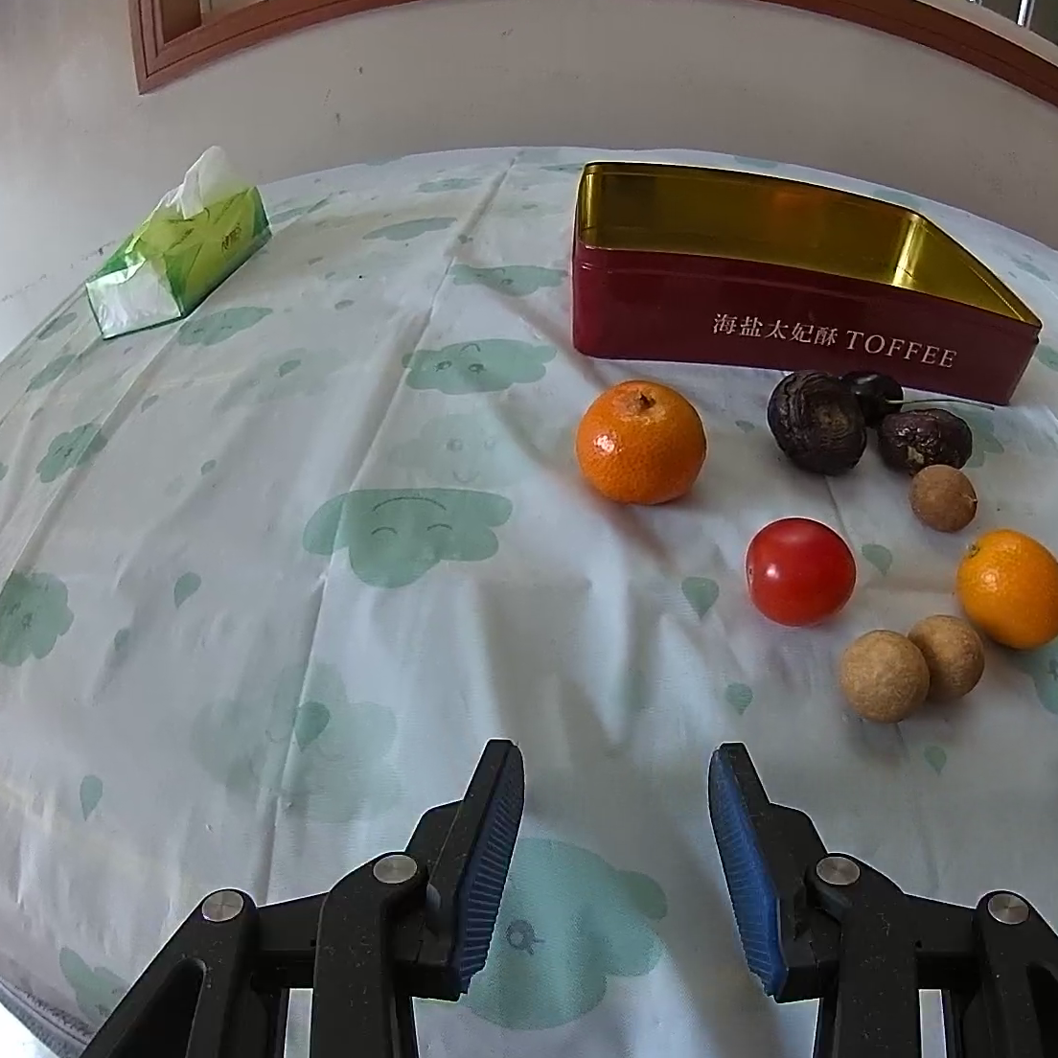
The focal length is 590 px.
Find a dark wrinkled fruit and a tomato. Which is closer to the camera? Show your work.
Dark wrinkled fruit: at (814, 411), depth: about 19.0 cm
Tomato: at (798, 563), depth: about 15.0 cm
Comparison: 15.0 < 19.0
Closer: tomato
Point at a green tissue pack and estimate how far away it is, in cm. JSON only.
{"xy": [207, 225], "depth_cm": 27.8}
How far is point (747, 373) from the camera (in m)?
0.239
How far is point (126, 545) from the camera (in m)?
0.173
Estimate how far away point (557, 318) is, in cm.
25.9
